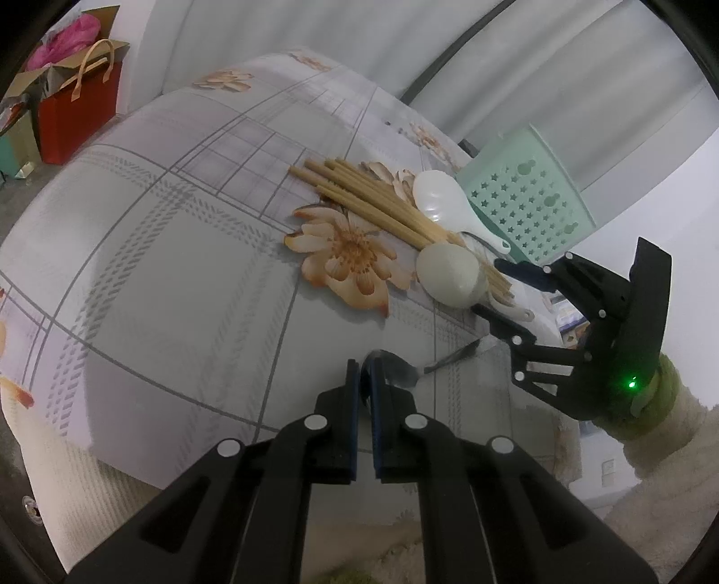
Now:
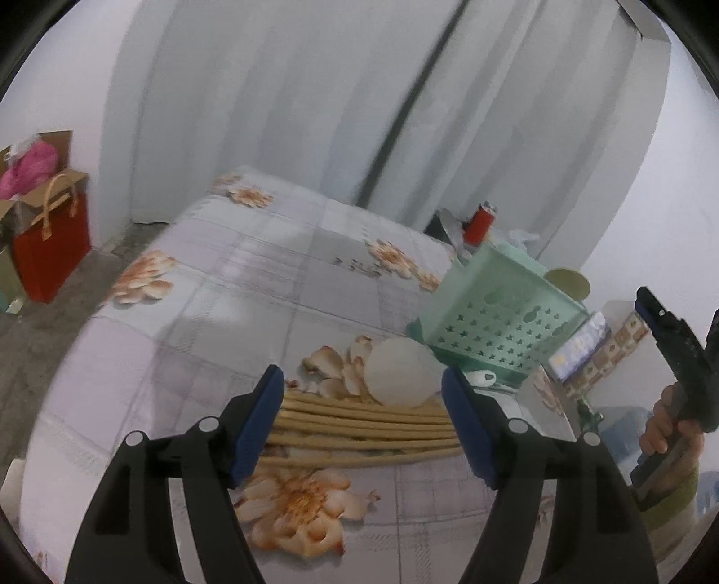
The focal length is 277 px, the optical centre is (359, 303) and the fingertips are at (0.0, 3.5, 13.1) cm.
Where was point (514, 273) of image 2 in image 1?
[544, 153]
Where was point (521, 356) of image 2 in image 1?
[535, 240]
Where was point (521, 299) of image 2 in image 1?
[545, 181]
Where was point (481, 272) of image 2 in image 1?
[518, 142]
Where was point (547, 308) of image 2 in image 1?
[564, 200]
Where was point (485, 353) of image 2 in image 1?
[507, 223]
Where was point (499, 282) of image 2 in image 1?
[531, 156]
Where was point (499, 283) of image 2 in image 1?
[530, 157]
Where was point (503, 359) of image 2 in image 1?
[519, 236]
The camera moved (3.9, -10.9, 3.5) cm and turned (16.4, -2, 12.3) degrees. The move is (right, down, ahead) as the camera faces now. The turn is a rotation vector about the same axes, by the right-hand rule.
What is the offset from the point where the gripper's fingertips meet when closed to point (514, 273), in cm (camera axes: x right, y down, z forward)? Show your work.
Same point in image 1: (544, 153)
Lens distortion: too large to triangulate
Estimated depth ~ 22.3 cm
Right of the camera ~ 14.1 cm
Down from the camera ~ -2.7 cm
From the fingertips = (right, down, depth) - fingertips = (14.1, -2.7, 22.3) - (0.0, 3.5, 13.1) = (14.1, -6.2, 9.2) cm
Between the fingers? no
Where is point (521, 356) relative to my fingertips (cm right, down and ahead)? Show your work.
Same point in image 1: (535, 240)
Lens distortion: too large to triangulate
Estimated depth ~ 29.5 cm
Right of the camera ~ 20.0 cm
Down from the camera ~ 6.4 cm
From the fingertips = (right, down, depth) - fingertips = (20.0, 6.4, 29.5) - (0.0, 3.5, 13.1) = (20.0, 2.9, 16.4) cm
Between the fingers? no
